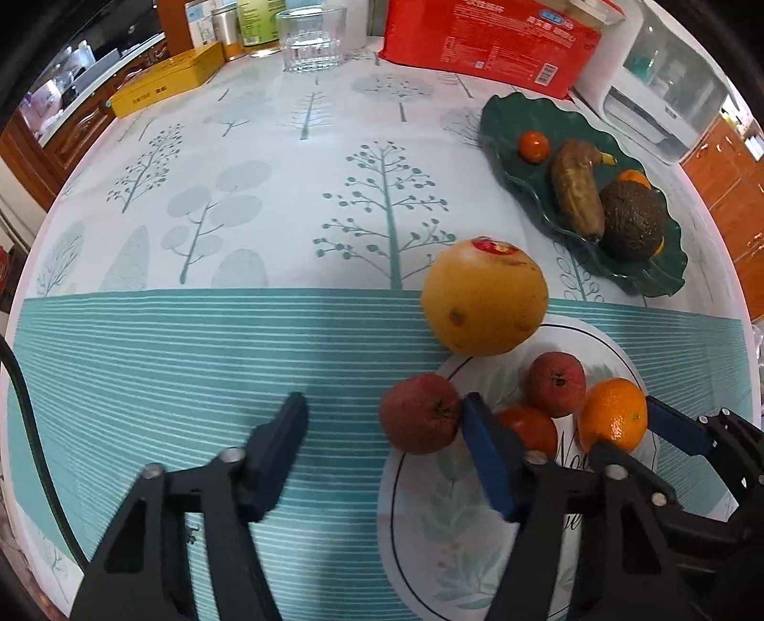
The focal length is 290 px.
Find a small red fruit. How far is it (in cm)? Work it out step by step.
Pixel: (420, 412)
Endpoints: (382, 428), (461, 401)
Apparent span = √((461 − 382)² + (428 − 401)²) = 83 px
Actual span ≈ 3.2 cm
Distance = focal length × actual span / apparent span = 290 × 3.2 / 83 = 11.2 cm
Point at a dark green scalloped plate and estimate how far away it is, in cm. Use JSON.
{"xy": [510, 115], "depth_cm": 20.5}
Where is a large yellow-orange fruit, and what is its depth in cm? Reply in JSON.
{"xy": [483, 292], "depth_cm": 10.3}
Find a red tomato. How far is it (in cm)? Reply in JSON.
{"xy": [537, 430], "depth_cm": 10.9}
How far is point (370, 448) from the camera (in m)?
0.127
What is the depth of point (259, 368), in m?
0.136
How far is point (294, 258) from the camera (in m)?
0.157
